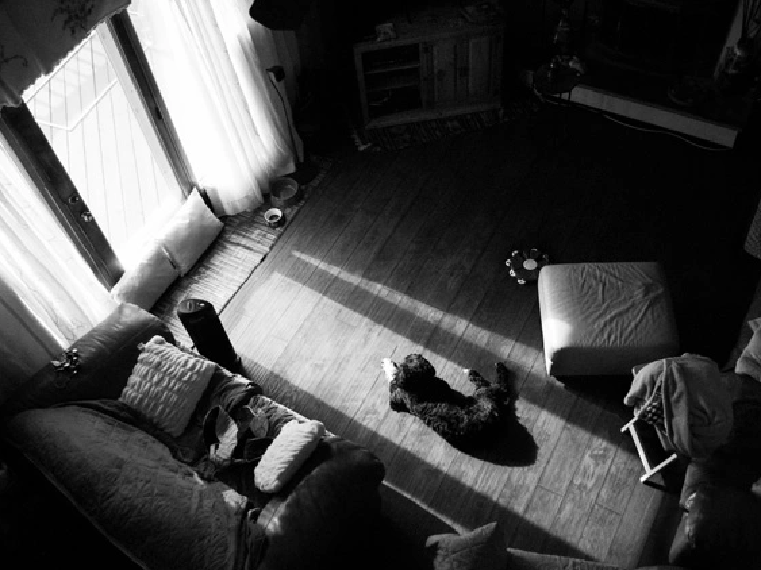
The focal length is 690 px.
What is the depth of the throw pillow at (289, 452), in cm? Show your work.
Edges: (315, 420), (259, 491)
True size ≈ 35.8 cm
Size in pixels = sqrt((315 - 259)^2 + (491 - 420)^2) = 90 px
Depth = focal length * true size / size in pixels = 690 * 35.8 / 90 = 274.5 cm
